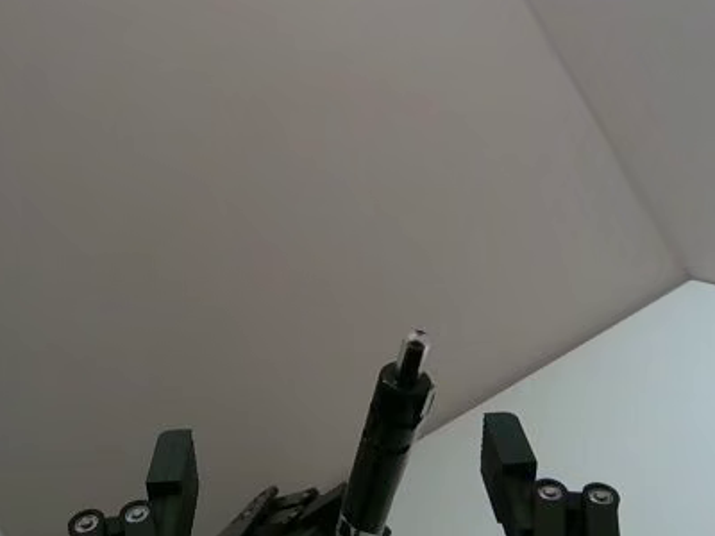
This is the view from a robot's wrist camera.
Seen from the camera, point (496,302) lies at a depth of 76.0 centimeters.
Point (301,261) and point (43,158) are 28.4 centimeters apart.
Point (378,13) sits 72.7 centimeters from the camera.
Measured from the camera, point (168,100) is 70.9 centimeters away.
